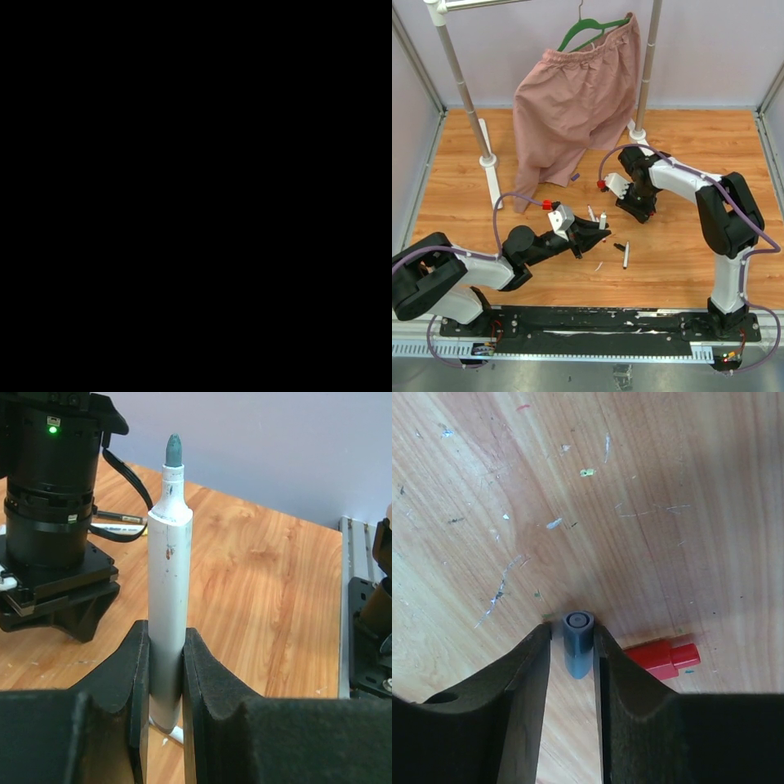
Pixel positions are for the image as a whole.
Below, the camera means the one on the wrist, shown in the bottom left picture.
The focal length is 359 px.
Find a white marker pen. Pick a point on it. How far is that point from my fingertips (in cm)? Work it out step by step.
Where the fingertips would meet: pixel (167, 633), depth ≈ 14.9 cm
White marker pen: pixel (169, 570), depth ≈ 9.9 cm
Forward = object depth − fingertip depth = 9.9 − 14.9 = -5.0 cm
Right of the fingertips ≈ 0.1 cm
Down from the fingertips ≈ -2.4 cm
Total distance = √(forward² + right² + down²) = √((-5.0)² + 0.1² + (-2.4)²) = 5.5 cm
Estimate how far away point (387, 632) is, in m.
0.390
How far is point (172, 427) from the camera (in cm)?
68.9
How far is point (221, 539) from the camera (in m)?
0.532
